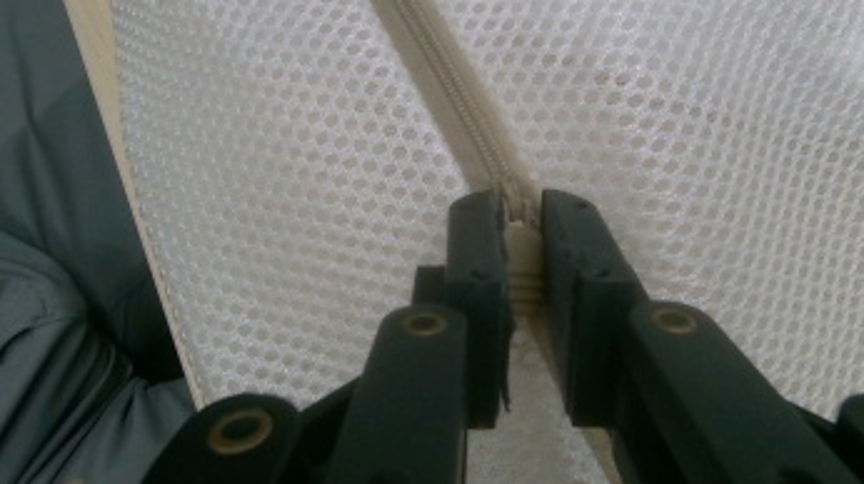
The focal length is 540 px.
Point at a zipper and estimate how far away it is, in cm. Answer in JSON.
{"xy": [438, 66], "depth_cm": 11.4}
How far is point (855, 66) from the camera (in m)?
0.136
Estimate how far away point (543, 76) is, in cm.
11.7
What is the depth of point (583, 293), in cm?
7.7
